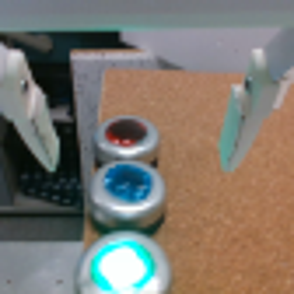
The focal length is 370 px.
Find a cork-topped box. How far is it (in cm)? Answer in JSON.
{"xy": [201, 211], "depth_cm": 35.3}
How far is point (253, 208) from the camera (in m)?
0.36
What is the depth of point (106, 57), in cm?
116.7
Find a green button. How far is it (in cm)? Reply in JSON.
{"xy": [124, 267], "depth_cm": 26.1}
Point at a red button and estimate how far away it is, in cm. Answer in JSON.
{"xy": [124, 134], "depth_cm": 37.2}
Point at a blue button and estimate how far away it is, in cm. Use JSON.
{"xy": [127, 187], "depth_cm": 31.4}
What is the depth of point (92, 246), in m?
0.28
